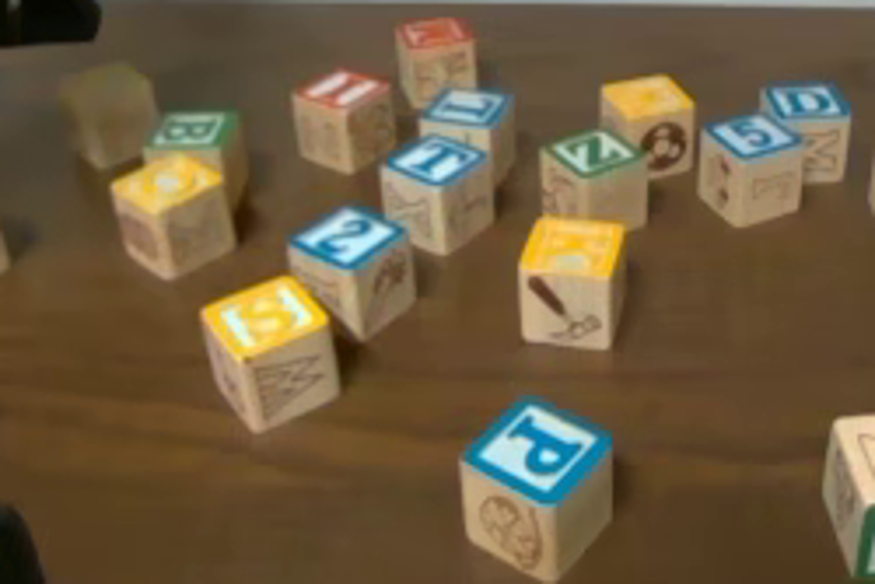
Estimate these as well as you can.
**Question:** 2.4 inches wide hole, the blue-faced cube @ (537,463) pass or not
Format: JSON
**Answer:** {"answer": true}

